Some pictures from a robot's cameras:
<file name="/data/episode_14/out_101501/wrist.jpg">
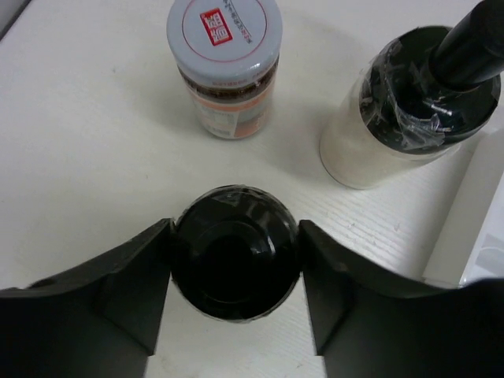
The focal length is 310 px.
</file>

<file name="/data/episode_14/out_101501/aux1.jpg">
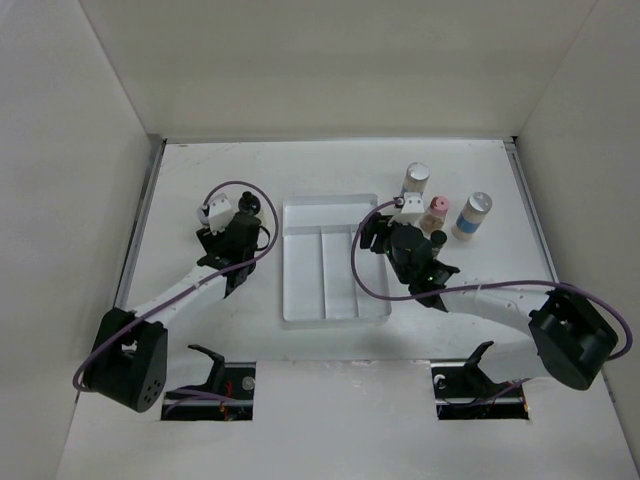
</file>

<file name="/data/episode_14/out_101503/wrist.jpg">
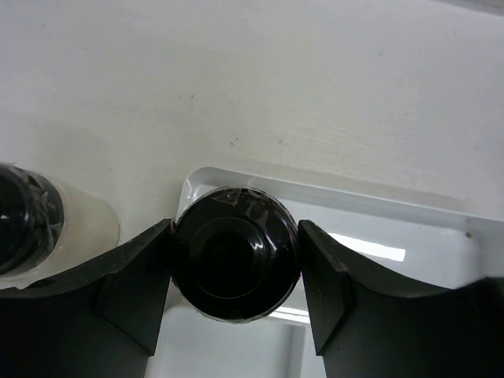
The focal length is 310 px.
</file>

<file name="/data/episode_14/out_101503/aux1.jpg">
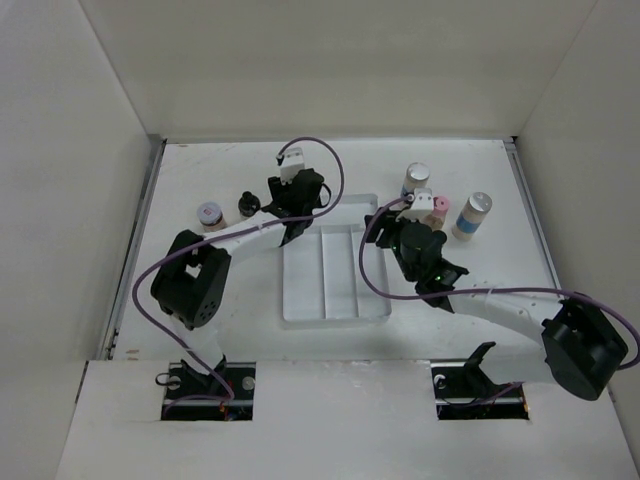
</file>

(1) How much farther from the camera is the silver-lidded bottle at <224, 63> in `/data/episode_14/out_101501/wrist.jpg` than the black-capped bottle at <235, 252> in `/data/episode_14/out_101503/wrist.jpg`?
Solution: 4.4 centimetres
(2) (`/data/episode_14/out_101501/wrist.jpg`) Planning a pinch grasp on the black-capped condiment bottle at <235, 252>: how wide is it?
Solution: ~5.0 centimetres
